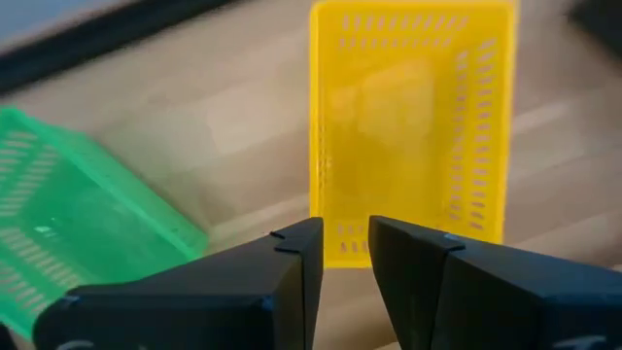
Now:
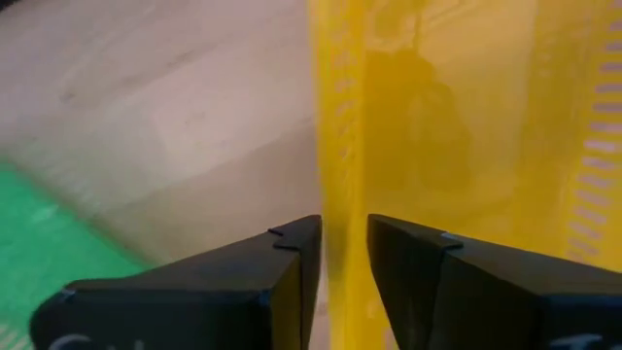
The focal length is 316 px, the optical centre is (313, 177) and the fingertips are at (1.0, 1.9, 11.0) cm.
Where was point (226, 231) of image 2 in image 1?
[245, 195]
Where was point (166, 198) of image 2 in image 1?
[206, 170]
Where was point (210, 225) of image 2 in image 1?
[234, 190]
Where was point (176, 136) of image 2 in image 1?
[218, 129]
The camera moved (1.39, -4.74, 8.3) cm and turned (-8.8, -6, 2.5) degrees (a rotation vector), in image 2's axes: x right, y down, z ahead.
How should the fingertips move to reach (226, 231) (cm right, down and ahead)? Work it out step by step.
Match in image 1: (245, 195)
Lens distortion: small
With the camera's turn undone = (245, 195) rotated by (8.8, 6, -2.5) degrees = (279, 149)
Shift in y = 149 - 231 = -82 px
Pixels from centre = 149 - 177 = -28 px
Depth = (focal length * move down - pixels from centre * move ahead) / shift = (316 * (-4.74) - (-28) * 8.3) / (-82) = (-1497.84 - (-232.4)) / (-82) = -1265.44 / (-82) = 15.4 cm
Right of the camera = (x - centre x) * depth / focal length = (226 - 313) * 15.4 / 316 = -4.2 cm
Down from the camera = (y - centre y) * depth / focal length = (231 - 177) * 15.4 / 316 = 2.6 cm
From the fingertips = (right, down, depth) - fingertips = (-4.2, 2.6, 15.4) - (1.0, 1.9, 11.0) = (-5.2, 0.7, 4.4) cm
Between the fingers? no
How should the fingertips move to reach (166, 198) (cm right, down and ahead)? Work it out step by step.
Match in image 1: (206, 170)
Lens distortion: small
With the camera's turn undone = (206, 170) rotated by (8.8, 6, -2.5) degrees = (239, 126)
Shift in x = 239 - 166 = 73 px
Pixels from centre = 239 - 313 = -74 px
Depth = (focal length * move right - pixels from centre * move ahead) / shift = (316 * 1.39 - (-74) * 8.3) / 73 = (439.24 - (-614.2)) / 73 = 1053.44 / 73 = 14.4 cm
Right of the camera = (x - centre x) * depth / focal length = (166 - 313) * 14.4 / 316 = -6.7 cm
Down from the camera = (y - centre y) * depth / focal length = (198 - 177) * 14.4 / 316 = 1.0 cm
From the fingertips = (right, down, depth) - fingertips = (-6.7, 1.0, 14.4) - (1.0, 1.9, 11.0) = (-7.7, -0.9, 3.4) cm
Between the fingers? no
